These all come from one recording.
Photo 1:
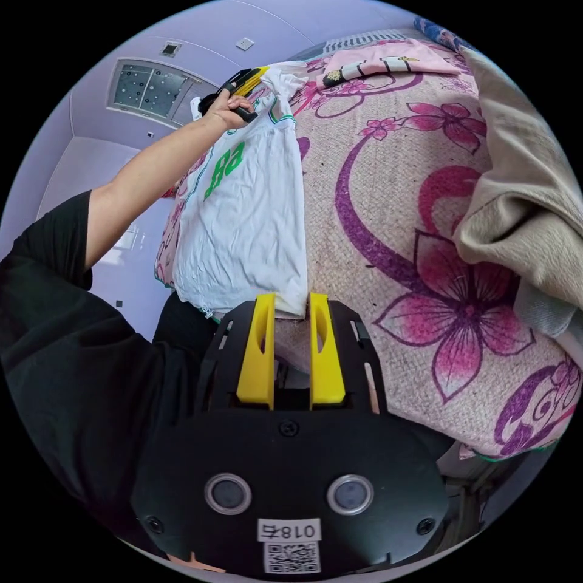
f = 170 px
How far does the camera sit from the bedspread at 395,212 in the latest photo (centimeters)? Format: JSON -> {"value_cm": 12.4}
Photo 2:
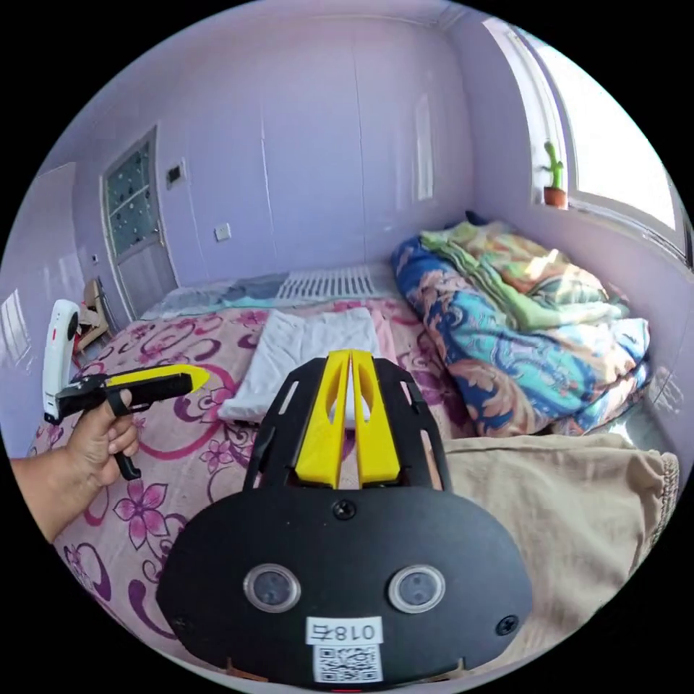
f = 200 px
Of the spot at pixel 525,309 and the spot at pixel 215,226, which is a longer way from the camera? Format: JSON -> {"value": "spot at pixel 215,226"}
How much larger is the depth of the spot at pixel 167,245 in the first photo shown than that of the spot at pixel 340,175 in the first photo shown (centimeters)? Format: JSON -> {"value_cm": 45.7}
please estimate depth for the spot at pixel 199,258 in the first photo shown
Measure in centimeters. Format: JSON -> {"value_cm": 35.1}
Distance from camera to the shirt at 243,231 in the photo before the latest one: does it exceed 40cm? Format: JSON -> {"value": false}
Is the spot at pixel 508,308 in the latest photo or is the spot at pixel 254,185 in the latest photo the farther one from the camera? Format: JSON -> {"value": "spot at pixel 254,185 in the latest photo"}
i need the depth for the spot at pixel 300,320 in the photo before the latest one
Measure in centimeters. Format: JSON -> {"value_cm": 18.7}
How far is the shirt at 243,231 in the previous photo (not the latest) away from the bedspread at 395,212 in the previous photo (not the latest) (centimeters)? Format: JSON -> {"value_cm": 21.4}
